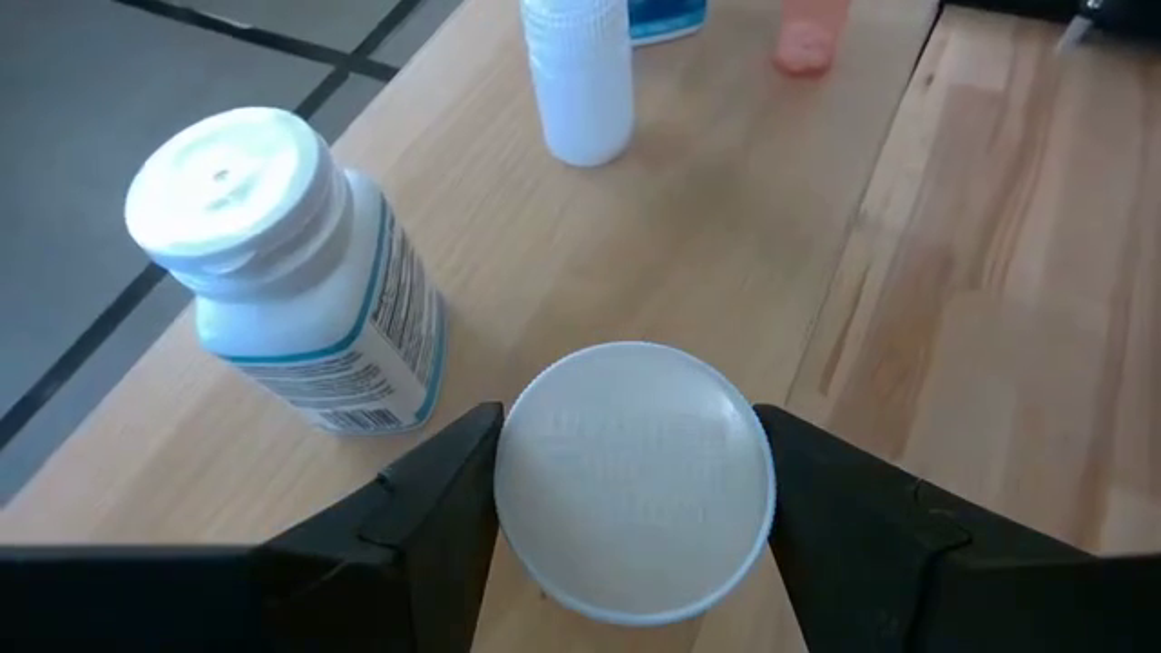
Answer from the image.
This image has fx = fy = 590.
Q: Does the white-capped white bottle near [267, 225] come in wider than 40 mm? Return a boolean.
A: True
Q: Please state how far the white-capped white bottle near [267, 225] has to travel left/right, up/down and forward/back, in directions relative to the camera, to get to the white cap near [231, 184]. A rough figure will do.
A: 10 mm to the left / 9 mm up / 5 mm forward
